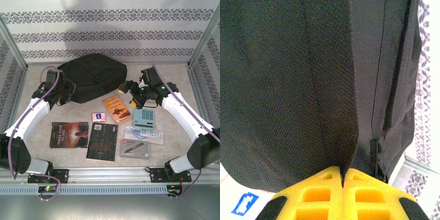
How far is the student bag at (280, 82) to the spot at (413, 179)? Tell me briefly. About 891mm apart.
What distance is the student bag at (280, 82) from the camera at? Answer in a sentence. Its depth is about 101mm.
From the viewpoint of this shot, is the spot at (333, 73) under 43mm away? (yes/no) no
camera to the spot at (413, 179) distance pls
Answer in a sentence. It's 812mm away.
Quick check: how far is the spot at (333, 73) from the spot at (305, 102)? Answer in a sentence. It comes to 24mm.
Compare the spot at (252, 209) with the spot at (328, 40): which one is closer to the camera? Answer in a sentence. That would be the spot at (328, 40).
